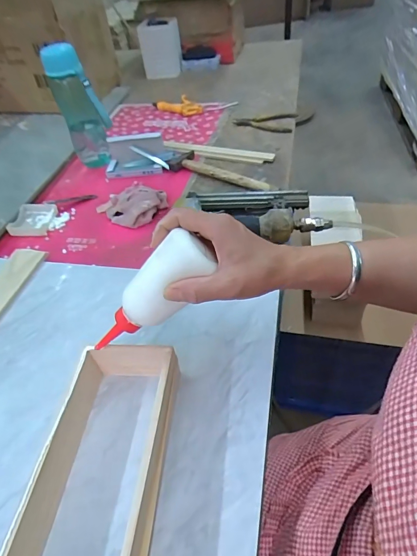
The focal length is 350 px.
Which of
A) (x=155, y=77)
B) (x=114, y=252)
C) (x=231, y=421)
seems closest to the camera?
(x=231, y=421)

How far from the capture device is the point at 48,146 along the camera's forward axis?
856mm

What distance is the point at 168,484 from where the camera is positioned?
342 mm

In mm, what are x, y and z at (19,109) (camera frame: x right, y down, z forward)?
(-553, -493, 1040)

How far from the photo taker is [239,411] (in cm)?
38.2

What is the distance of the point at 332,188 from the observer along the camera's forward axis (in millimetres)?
1896

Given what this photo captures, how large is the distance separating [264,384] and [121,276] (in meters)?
0.268

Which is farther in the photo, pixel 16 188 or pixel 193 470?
pixel 16 188

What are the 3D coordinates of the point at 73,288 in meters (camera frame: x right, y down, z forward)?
(-0.201, 0.016, 0.527)

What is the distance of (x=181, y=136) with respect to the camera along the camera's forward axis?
0.877 meters

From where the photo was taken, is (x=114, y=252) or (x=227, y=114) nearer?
(x=114, y=252)

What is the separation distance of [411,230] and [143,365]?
0.907 metres

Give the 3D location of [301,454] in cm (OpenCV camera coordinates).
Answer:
(10.7, 20.5, 41.1)

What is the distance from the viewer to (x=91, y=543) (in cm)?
31.1

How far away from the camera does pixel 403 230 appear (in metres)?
1.000

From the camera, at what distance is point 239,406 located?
0.385 m

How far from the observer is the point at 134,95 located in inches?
44.10

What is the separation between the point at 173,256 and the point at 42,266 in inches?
13.22

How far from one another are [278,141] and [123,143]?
13.77 inches

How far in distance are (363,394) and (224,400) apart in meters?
0.689

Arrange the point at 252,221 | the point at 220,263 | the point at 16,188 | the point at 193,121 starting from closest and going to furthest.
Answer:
the point at 220,263, the point at 252,221, the point at 16,188, the point at 193,121

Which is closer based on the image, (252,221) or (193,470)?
(193,470)

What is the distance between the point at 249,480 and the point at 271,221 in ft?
1.133
